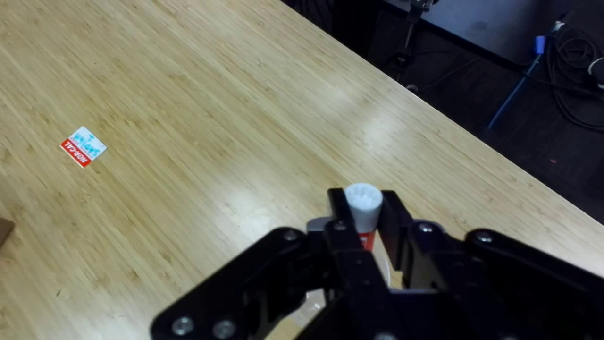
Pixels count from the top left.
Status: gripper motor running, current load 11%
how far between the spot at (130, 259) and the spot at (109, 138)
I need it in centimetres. 16.0
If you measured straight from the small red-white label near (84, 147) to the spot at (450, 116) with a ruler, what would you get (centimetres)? 126.6
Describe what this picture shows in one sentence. A black robotic gripper holds a white-topped object with a red part above a light tabletop, with a small red and white sticker on the left and cables on the dark floor beyond the edge.
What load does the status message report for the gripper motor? 11%
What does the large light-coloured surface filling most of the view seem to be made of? Wood or bamboo
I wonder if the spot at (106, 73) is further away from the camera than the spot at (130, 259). yes
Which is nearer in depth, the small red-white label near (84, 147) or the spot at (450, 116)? small red-white label near (84, 147)
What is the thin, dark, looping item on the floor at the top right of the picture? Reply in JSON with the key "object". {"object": "cable"}
